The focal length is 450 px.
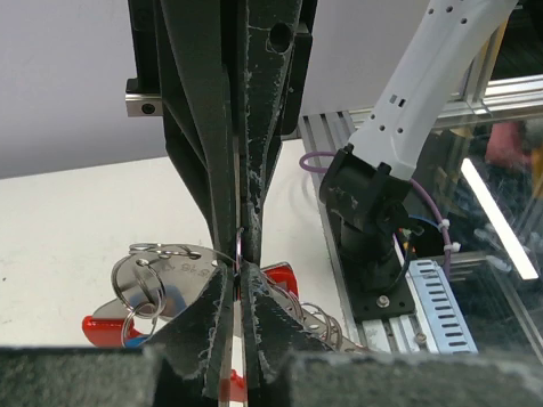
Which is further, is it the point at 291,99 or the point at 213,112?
the point at 291,99

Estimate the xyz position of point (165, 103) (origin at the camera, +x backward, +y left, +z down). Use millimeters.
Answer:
(-169, 40, -38)

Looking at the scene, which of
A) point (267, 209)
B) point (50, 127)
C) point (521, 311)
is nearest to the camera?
point (521, 311)

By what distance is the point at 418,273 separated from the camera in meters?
0.55

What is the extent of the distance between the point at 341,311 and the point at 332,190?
0.469 feet

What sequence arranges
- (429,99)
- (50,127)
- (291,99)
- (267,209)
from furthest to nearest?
(50,127)
(267,209)
(429,99)
(291,99)

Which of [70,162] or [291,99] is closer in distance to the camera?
[291,99]

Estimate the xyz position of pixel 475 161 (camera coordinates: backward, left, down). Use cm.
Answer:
(-67.9, -29.8, -6.2)

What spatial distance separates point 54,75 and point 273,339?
0.73 metres

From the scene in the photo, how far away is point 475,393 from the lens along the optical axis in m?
0.03

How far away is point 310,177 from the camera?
67.9 centimetres

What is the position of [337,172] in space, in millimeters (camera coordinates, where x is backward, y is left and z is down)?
(-478, -68, -32)

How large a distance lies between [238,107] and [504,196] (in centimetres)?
57.6

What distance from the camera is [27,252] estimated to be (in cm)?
61.3

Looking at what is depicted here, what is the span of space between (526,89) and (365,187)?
51.0cm

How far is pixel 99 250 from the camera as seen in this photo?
1.991ft

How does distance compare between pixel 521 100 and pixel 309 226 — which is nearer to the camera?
pixel 309 226

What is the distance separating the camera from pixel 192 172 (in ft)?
0.60

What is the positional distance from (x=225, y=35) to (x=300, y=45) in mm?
45

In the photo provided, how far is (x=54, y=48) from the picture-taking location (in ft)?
2.16

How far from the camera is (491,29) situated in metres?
0.41

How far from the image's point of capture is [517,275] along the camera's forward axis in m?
0.53

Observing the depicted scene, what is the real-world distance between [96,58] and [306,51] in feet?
1.94
